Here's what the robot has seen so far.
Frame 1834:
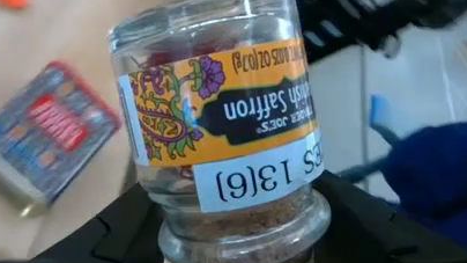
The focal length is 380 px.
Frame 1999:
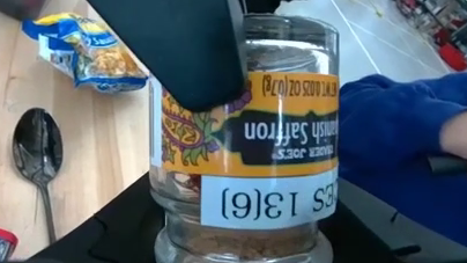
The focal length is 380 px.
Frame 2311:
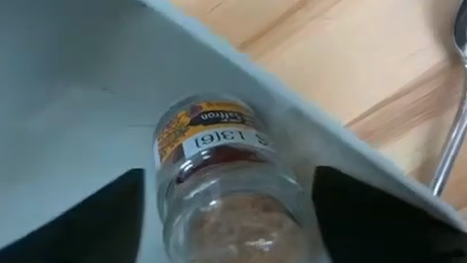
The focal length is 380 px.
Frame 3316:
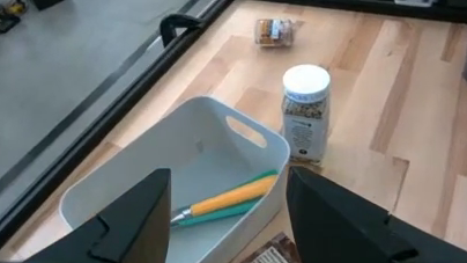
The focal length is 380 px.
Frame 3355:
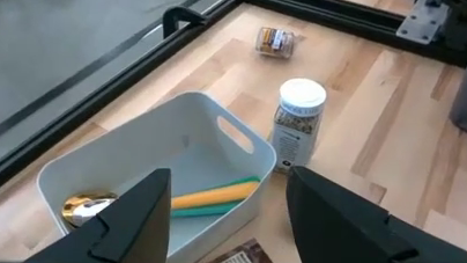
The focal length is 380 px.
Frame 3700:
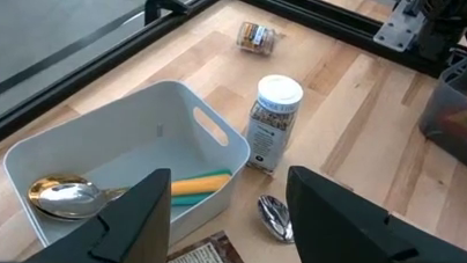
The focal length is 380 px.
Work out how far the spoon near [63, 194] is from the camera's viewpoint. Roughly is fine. 0.35 meters
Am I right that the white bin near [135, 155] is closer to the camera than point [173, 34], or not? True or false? True
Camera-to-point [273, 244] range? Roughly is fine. 0.38 meters
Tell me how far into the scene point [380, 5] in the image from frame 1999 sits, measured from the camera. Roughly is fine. 5.15 meters
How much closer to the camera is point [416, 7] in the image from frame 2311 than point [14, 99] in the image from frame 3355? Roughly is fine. 1.63 meters
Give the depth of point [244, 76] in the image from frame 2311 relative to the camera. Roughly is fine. 0.14 meters
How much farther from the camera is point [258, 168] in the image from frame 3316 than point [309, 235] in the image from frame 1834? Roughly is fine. 0.34 meters
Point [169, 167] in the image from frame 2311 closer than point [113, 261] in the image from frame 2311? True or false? False
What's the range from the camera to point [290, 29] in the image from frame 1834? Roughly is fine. 0.07 meters
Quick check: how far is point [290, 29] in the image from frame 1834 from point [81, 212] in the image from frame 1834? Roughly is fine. 0.24 meters
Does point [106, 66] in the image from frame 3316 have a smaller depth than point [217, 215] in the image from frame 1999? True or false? False
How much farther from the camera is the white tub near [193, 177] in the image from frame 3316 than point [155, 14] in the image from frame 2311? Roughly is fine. 0.32 meters
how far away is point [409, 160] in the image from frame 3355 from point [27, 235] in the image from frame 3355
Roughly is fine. 0.43 meters
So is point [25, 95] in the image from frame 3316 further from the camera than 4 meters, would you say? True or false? False
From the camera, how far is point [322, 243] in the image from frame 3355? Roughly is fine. 0.09 meters
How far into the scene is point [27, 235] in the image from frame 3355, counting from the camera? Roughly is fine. 0.37 meters
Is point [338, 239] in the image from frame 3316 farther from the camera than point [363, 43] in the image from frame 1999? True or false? False
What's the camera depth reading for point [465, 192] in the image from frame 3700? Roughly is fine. 0.46 meters
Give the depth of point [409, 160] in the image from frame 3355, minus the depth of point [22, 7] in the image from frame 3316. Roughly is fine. -2.32 meters
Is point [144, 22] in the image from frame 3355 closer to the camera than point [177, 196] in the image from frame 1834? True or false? False
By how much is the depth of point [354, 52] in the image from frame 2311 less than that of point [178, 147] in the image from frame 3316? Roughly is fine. 0.28 meters
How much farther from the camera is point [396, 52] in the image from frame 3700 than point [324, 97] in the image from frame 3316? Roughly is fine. 0.24 meters
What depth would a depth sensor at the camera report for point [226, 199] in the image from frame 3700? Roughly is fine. 0.38 meters
